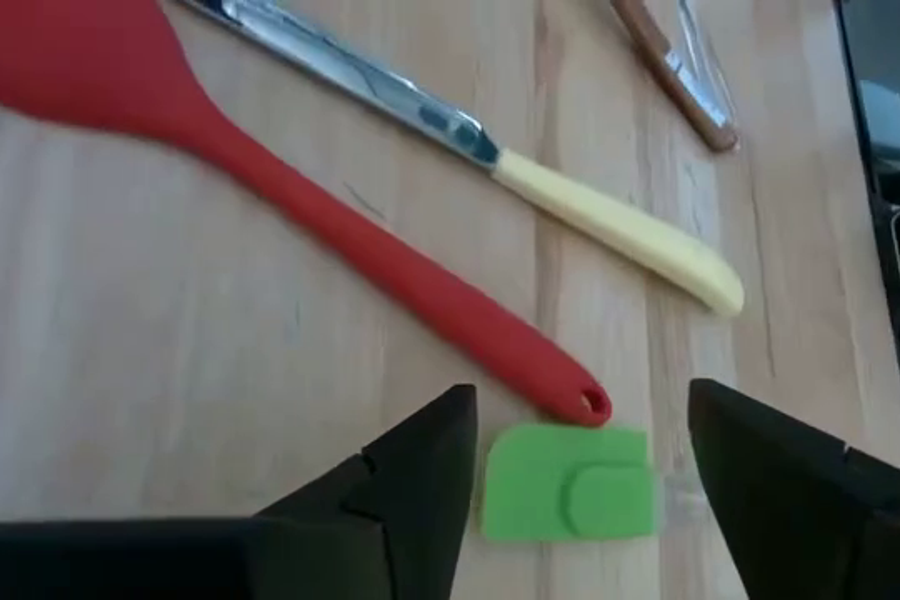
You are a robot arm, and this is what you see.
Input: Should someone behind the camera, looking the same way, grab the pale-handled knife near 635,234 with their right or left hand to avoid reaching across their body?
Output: Right.
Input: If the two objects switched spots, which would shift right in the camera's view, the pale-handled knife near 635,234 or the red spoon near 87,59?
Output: The red spoon.
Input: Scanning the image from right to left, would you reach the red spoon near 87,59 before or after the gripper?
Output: After.
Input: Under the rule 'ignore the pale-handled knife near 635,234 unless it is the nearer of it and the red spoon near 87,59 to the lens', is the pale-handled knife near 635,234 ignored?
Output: Yes.
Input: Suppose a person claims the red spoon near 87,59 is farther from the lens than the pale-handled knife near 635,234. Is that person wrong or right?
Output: Wrong.
